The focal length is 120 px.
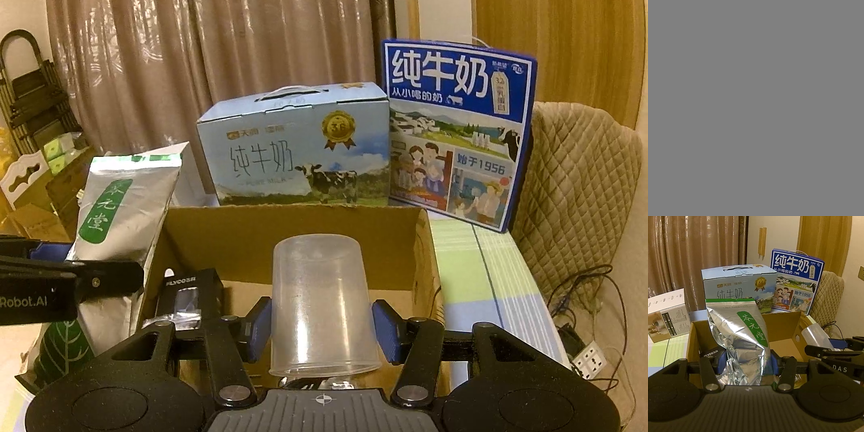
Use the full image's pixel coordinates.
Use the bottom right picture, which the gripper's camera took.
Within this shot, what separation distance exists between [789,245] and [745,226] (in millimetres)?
734

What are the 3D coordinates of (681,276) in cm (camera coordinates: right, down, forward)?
(-77.7, -50.3, 106.6)

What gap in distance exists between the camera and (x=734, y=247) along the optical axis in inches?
41.18

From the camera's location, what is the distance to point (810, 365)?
8.5 cm

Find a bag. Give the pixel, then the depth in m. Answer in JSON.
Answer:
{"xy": [741, 339], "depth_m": 0.132}

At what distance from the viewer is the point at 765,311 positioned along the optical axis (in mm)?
539

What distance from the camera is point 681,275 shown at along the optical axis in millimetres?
1057

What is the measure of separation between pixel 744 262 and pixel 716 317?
1240 mm

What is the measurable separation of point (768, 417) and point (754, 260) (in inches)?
43.98

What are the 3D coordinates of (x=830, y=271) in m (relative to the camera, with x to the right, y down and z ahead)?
(0.481, -0.324, 0.636)

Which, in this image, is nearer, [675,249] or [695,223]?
[695,223]

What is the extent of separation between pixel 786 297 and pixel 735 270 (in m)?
0.266

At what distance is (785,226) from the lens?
51.0 centimetres

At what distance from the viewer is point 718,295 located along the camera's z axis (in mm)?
390

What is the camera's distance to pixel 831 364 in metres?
0.125

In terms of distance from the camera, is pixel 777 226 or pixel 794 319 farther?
pixel 777 226

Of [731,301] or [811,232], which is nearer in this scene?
[731,301]

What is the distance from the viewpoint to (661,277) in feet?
3.104
